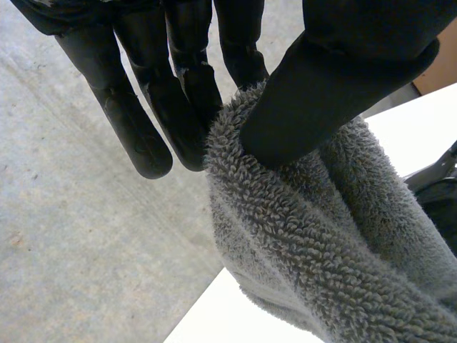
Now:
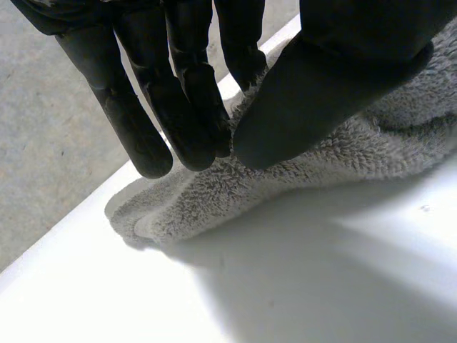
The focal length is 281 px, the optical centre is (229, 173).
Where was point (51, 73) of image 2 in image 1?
[125, 250]
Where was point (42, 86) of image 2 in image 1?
[118, 262]
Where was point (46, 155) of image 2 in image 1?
[120, 321]
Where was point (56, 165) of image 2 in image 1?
[128, 328]
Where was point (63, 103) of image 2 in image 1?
[133, 273]
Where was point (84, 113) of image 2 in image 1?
[150, 277]
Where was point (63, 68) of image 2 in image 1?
[134, 244]
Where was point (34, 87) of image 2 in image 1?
[113, 264]
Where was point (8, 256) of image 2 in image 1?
out of view
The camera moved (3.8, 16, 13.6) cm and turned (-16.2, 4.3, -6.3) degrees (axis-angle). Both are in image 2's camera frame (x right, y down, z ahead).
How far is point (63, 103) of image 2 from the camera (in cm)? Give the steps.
In image 1: (133, 273)
Lens distortion: small
With the camera's turn undone = (133, 273) rotated by (16.2, -4.3, 6.3) degrees = (109, 180)
Disparity in y = 180 - 103 = 77 px
Pixels from centre = 180 - 173 = 7 px
Depth = (focal length * move down - pixels from centre * move ahead) / disparity = (281 * 16 - 7 * 13.6) / 77 = (4496 - 95.2) / 77 = 4400.8 / 77 = 57.2 cm
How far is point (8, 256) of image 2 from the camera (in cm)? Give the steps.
In image 1: out of view, so can't triangulate
Depth ~ 55.7 cm
